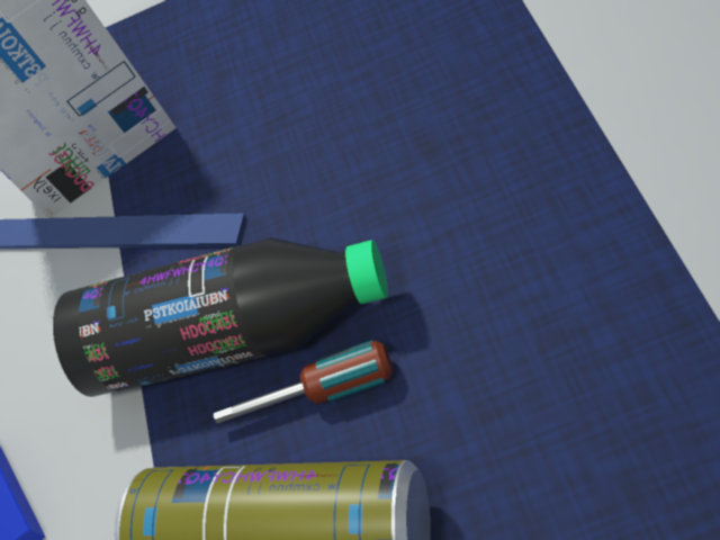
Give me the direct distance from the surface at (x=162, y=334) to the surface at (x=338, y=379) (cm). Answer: 9.0 cm.
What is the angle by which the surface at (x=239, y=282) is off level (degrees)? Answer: 13 deg.
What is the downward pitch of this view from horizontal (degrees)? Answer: 55 deg.
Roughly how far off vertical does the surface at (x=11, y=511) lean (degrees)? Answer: 89 deg.
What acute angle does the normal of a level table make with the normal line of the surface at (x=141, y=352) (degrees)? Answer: 57 deg.
